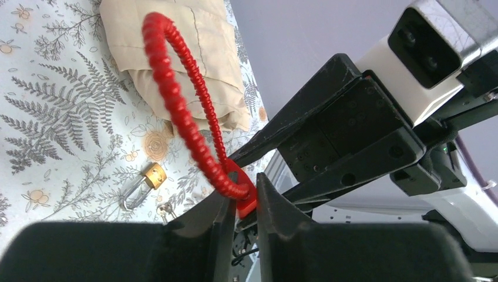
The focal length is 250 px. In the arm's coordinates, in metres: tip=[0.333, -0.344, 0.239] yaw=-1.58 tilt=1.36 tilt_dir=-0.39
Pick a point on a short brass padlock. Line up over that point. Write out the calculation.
Short brass padlock: at (154, 176)
Spot straight below the gripper: (56, 190)
Gap right in the image ≈ 0.113 m
Gap up in the image ≈ 0.027 m
Image right, in the arm's axes = (cos(yaw), sin(yaw)) = (cos(-1.58), sin(-1.58)) = (-0.009, -1.000)
Image up, in the arm's axes = (-sin(yaw), cos(yaw)) = (1.000, -0.009)
Move = gap right · image right + gap up · image up = 0.113 · (-0.009, -1.000) + 0.027 · (1.000, -0.009) = (0.026, -0.113) m
Target = tip + move = (0.333, -0.344) + (0.026, -0.113) = (0.359, -0.457) m
Distance to move = √(0.026² + (-0.113)²) = 0.116 m
Already lined up (within 0.02 m)? 0.116 ≥ 0.02, so no
